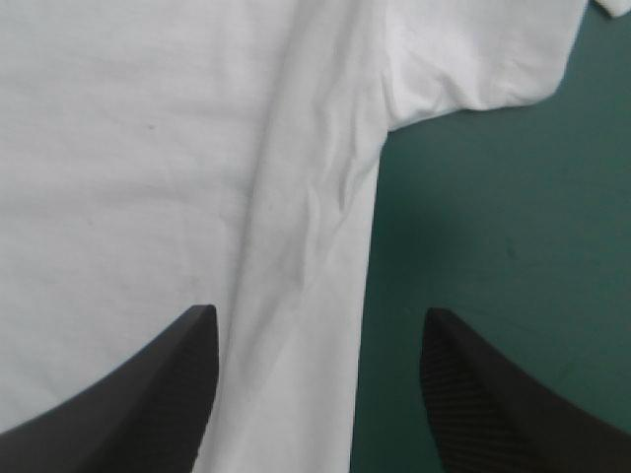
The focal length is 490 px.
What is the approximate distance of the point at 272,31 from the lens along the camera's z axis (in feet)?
0.638

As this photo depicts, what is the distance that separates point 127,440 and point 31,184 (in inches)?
7.10

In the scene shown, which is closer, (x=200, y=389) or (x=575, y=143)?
(x=200, y=389)

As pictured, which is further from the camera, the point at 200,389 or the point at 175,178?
the point at 175,178

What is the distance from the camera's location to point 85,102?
0.206m

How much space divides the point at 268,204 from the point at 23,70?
0.119 m

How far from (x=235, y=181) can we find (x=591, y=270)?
14.7 centimetres

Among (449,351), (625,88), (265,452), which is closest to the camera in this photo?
(449,351)

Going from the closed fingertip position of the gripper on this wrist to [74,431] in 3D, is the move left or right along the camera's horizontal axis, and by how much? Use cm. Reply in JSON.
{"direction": "left", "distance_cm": 3.5}

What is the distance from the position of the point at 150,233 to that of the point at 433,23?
14.3cm

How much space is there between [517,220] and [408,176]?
46mm

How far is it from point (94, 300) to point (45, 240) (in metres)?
0.033

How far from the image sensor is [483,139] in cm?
19.2

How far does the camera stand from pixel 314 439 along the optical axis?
0.211 meters

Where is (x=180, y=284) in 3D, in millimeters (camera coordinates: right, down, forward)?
(-58, 31, 212)

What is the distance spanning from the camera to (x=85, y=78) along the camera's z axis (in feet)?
0.672

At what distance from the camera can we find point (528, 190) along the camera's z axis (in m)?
0.193

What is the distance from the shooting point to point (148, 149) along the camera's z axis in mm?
206

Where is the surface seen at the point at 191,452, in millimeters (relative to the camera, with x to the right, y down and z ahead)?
(-26, 50, 103)

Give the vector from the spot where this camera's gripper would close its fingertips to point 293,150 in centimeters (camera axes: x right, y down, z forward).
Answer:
(-0.9, -5.7, 6.8)

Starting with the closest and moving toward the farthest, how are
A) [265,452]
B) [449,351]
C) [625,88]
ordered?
[449,351], [625,88], [265,452]

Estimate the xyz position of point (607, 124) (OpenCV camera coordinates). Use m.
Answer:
(0.112, -0.034, 0.187)

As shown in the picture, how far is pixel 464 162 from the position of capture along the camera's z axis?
19.4cm

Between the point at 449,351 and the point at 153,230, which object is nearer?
the point at 449,351

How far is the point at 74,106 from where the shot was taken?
207mm

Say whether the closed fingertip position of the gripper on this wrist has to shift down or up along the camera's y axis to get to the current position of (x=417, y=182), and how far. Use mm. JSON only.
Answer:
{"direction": "up", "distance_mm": 45}

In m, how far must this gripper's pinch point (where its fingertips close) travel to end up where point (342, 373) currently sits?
0.091
